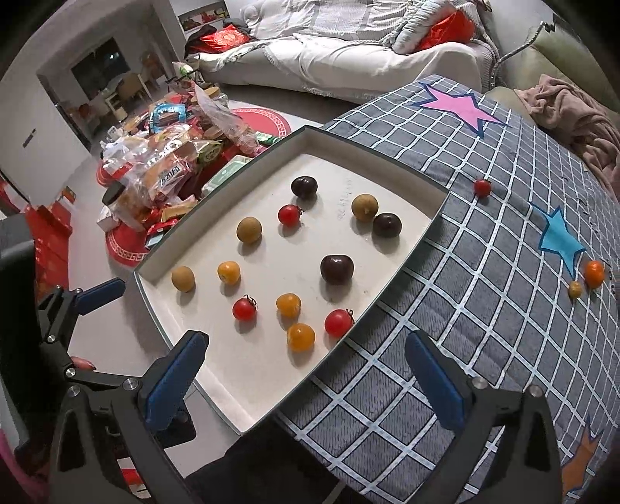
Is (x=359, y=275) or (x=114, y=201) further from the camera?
(x=114, y=201)

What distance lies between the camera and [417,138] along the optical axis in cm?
29.5

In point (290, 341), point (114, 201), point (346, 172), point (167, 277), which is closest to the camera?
point (290, 341)

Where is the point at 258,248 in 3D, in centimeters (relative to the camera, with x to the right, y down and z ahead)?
(-4.7, -1.7, 24.4)

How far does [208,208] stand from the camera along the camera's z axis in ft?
0.852

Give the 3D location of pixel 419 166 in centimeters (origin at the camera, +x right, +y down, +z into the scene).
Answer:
(14.9, -12.9, 26.5)

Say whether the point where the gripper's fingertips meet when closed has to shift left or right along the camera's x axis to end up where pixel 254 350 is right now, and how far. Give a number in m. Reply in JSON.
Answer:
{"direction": "left", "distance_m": 0.045}

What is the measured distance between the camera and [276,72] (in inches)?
48.27

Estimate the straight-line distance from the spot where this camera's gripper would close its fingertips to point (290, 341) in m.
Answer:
0.060

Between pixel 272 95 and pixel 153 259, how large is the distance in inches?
73.63

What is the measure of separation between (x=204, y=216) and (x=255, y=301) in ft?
0.410

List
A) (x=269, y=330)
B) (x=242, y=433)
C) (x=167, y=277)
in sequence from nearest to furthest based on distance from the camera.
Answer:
(x=242, y=433), (x=269, y=330), (x=167, y=277)

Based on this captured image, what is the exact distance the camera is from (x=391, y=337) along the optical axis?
0.186 metres

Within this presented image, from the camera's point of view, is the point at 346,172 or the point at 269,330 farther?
the point at 346,172

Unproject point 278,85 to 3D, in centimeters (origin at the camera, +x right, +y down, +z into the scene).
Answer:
(-18.2, -127.6, 133.2)

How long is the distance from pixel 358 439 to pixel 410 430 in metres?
0.044

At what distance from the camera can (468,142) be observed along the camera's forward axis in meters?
0.281

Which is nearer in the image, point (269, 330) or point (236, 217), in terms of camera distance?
point (269, 330)

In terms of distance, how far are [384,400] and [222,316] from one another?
0.538 ft

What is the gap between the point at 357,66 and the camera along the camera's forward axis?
832mm

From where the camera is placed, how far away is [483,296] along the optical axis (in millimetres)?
183

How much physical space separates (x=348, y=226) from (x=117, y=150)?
85.6 centimetres

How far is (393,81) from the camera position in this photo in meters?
0.770

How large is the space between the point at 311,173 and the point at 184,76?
245.7 centimetres

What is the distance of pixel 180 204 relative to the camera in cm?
50.7

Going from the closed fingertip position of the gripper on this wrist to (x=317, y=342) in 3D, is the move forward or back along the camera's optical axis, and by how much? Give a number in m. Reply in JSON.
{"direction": "forward", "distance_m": 0.064}

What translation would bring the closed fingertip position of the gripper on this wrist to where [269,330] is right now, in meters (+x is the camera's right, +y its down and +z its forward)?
(-0.032, 0.021, 0.075)
